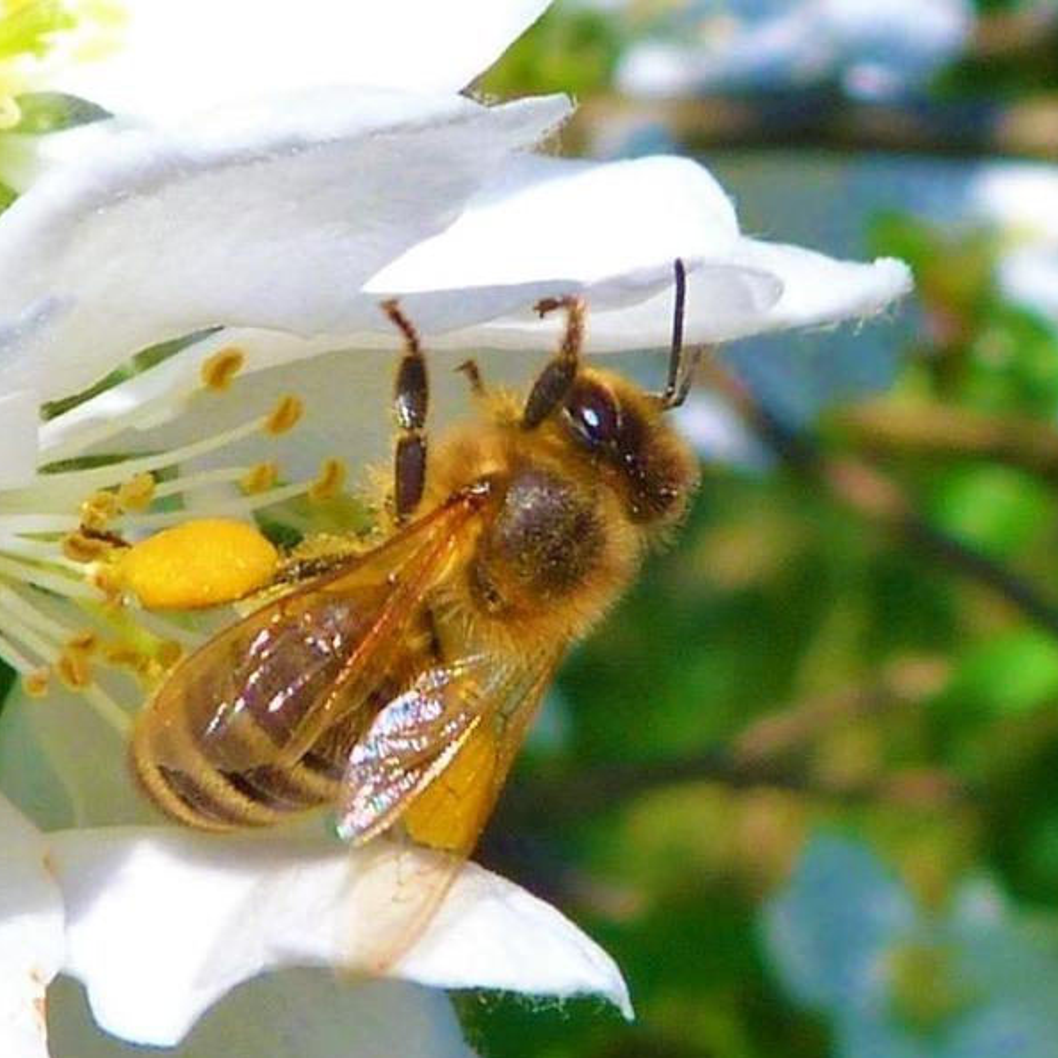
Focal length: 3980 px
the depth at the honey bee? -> 0.080 metres
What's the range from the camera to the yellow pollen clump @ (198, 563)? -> 0.078 metres
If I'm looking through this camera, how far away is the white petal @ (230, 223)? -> 0.069 metres
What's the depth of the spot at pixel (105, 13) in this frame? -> 0.077 metres
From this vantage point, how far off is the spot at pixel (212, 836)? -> 0.076 metres
